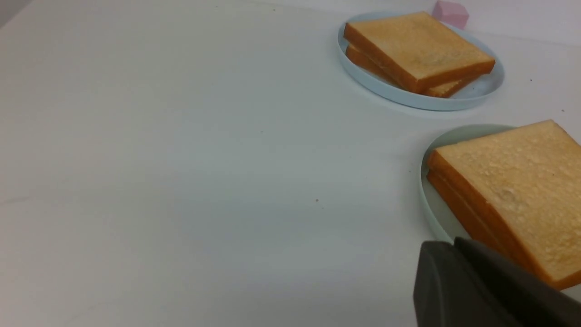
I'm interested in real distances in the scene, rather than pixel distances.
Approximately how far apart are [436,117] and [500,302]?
1.130 feet

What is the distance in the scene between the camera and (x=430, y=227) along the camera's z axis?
0.302m

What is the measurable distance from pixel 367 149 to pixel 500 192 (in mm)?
114

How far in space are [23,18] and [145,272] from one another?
1.130 feet

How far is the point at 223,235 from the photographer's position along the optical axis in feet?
0.894

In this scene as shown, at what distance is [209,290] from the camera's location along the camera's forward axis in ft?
0.799

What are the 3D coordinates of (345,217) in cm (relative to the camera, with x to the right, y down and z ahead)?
(3.9, 3.6, 29.8)

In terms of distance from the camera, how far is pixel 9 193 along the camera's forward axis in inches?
10.68

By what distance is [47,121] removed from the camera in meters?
0.325

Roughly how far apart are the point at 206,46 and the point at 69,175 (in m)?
0.216

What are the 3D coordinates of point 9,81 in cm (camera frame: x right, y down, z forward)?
(-24.3, -7.5, 35.3)

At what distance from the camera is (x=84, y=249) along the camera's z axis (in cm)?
25.0

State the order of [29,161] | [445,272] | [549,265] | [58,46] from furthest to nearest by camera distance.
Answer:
[58,46] → [29,161] → [549,265] → [445,272]

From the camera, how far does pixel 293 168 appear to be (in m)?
0.327

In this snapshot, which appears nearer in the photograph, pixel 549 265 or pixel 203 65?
pixel 549 265

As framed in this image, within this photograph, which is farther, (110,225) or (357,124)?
(357,124)

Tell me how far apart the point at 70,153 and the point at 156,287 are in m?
0.134

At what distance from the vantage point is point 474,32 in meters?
0.567

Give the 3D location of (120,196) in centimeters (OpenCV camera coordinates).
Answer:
(-11.8, 1.9, 28.2)

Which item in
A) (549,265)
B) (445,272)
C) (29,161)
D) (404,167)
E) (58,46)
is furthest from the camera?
(58,46)

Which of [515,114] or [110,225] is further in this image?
[515,114]

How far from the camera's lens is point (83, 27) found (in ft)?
1.425

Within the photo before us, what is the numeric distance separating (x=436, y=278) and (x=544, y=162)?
257 millimetres
